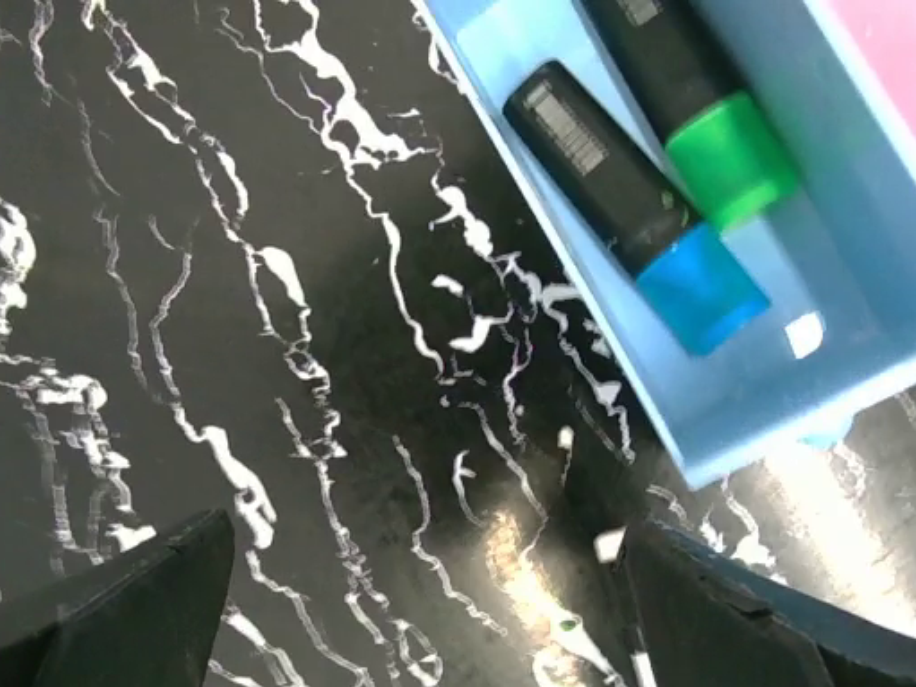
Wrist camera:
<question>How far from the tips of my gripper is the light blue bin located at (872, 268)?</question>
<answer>0.144 meters</answer>
